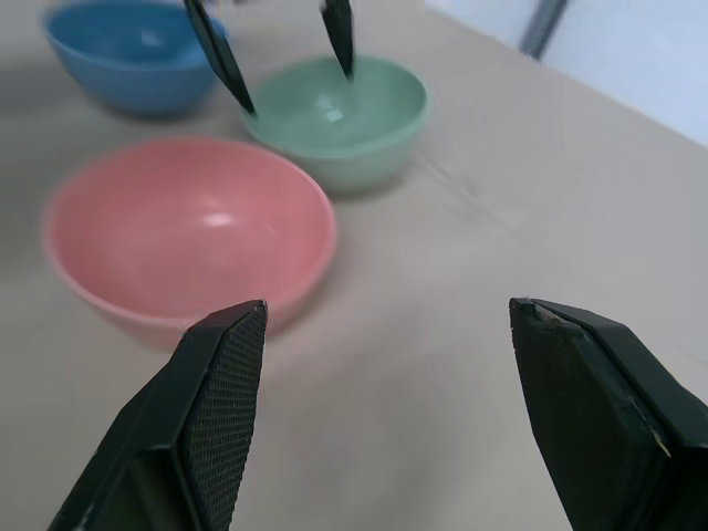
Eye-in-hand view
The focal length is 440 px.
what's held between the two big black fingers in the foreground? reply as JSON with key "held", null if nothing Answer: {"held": null}
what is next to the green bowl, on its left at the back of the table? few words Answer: a blue bowl
Given the point at (552, 22) and the point at (423, 84), return the one farther from the camera. Answer: point at (552, 22)
How far off is the point at (188, 356) from whoever took this picture? (Unit: centimeters) Number only. Answer: 7.0
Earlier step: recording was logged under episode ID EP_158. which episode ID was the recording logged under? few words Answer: EP_158
Need depth of the pink bowl at (189, 232) from the camera. (Unit: centimeters) Number only. Answer: 27.6
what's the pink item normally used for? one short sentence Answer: It's a bowl, normally used for holding food.
